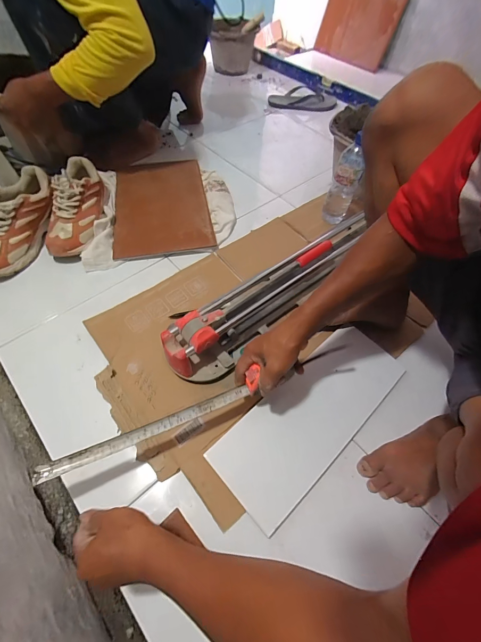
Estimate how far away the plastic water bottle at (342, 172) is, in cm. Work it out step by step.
Edges: (357, 133), (337, 223)
Actual size across the view ≈ 23.8 cm
Size in pixels = √((357 - 337)² + (223 - 133)²) = 92 px
Focal length ≈ 300 px
Distance = focal length × actual size / size in pixels = 300 × 23.8 / 92 = 77.6 cm
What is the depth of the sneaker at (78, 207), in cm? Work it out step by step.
Edges: (80, 156), (70, 257)
Actual size across the view ≈ 24.7 cm
Size in pixels = √((80 - 70)² + (257 - 156)²) = 101 px
Distance = focal length × actual size / size in pixels = 300 × 24.7 / 101 = 73.4 cm
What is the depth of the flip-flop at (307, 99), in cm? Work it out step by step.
Edges: (268, 96), (337, 102)
Actual size across the view ≈ 28.5 cm
Size in pixels = √((337 - 268)² + (102 - 96)²) = 69 px
Distance = focal length × actual size / size in pixels = 300 × 28.5 / 69 = 123.9 cm
